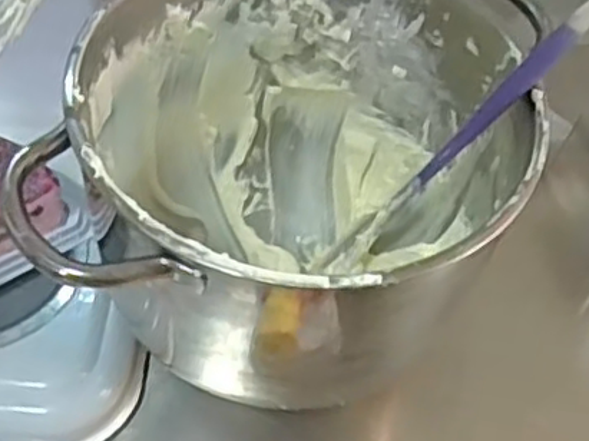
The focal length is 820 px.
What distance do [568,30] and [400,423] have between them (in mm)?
328

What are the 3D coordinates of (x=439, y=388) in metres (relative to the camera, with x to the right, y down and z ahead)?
(0.104, 0.122, 0.601)

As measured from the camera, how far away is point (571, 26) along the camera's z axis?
0.388 meters

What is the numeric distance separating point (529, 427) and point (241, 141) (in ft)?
0.892

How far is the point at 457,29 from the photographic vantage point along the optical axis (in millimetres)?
464

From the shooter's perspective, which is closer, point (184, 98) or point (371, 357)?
point (371, 357)

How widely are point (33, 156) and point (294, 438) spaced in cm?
32.8

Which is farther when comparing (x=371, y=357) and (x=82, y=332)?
(x=82, y=332)

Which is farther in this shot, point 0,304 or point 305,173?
point 305,173

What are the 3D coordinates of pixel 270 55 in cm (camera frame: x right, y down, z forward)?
(-1.6, -10.8, 53.5)

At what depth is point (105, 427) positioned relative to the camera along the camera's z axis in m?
0.506

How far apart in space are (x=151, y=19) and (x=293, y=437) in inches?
12.78

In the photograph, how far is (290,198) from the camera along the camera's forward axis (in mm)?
596

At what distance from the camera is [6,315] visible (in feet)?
1.677

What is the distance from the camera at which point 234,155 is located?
1.899 ft

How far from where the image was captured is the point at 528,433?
1.792 ft

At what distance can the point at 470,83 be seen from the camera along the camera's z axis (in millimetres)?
476

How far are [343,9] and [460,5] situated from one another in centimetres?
7.9

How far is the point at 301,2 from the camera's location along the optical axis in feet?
1.640

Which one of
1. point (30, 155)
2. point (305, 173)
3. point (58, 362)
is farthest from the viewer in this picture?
point (305, 173)

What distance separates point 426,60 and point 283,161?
14.0cm

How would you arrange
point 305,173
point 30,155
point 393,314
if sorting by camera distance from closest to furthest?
point 30,155 → point 393,314 → point 305,173

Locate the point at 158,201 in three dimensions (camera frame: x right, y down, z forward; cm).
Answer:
(-9.1, -1.3, 54.4)
